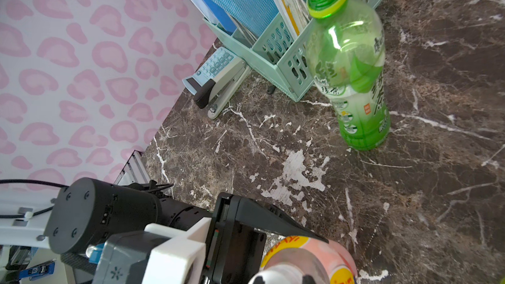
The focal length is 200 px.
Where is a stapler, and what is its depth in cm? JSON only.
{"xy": [218, 79], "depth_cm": 47.0}
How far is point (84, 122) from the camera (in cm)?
55.5
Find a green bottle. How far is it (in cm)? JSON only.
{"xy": [344, 46], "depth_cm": 15.8}
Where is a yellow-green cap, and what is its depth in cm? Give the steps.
Pixel: (320, 10)
Endpoints: (307, 4), (343, 4)
Span in pixels = 343 - 307 = 36 px
True span ≈ 2.6 cm
Depth = focal length × true span / span in pixels = 200 × 2.6 / 36 = 14.4 cm
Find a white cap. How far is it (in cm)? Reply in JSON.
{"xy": [282, 276], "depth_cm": 10.1}
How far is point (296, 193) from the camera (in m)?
0.346
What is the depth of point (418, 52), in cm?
31.2
